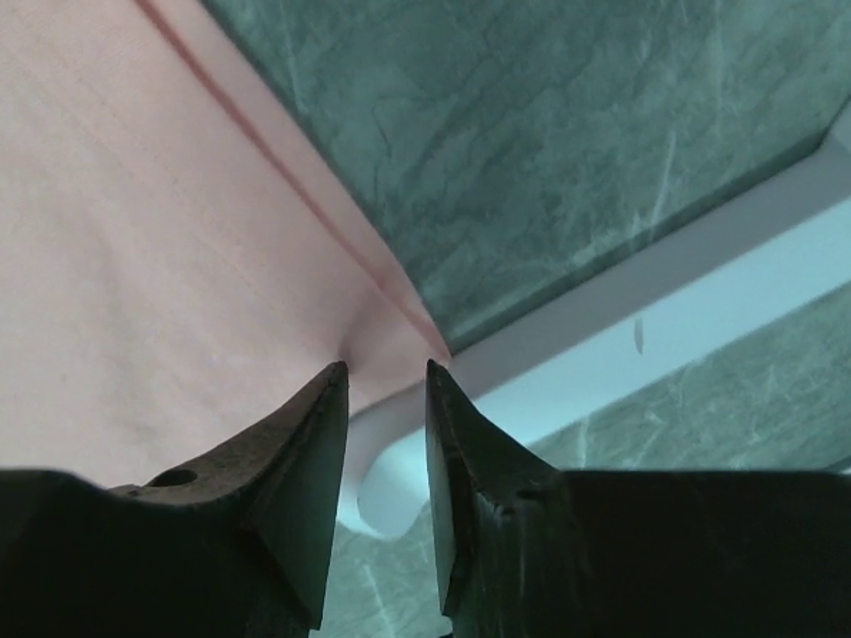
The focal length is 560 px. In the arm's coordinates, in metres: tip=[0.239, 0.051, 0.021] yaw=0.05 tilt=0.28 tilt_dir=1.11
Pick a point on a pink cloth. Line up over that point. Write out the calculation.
Pink cloth: pixel (157, 261)
Spot straight below the gripper: (381, 349)
Offset right in the picture ≈ -0.051 m
Offset up in the picture ≈ 0.035 m
Picture right, in the arm's axes = (cos(yaw), sin(yaw)) = (cos(0.05), sin(0.05)) = (0.999, 0.050)
Picture up, in the arm's axes = (-sin(yaw), cos(yaw)) = (-0.050, 0.999)
Move = offset right · picture right + offset up · picture up = -0.051 · (0.999, 0.050) + 0.035 · (-0.050, 0.999) = (-0.053, 0.032) m
Goal = tip + move = (0.239, 0.051) + (-0.053, 0.032) = (0.186, 0.083) m
Length of the move = √((-0.053)² + 0.032²) = 0.062 m
Lined up before the move (within 0.02 m)? 0.062 ≥ 0.02, so no
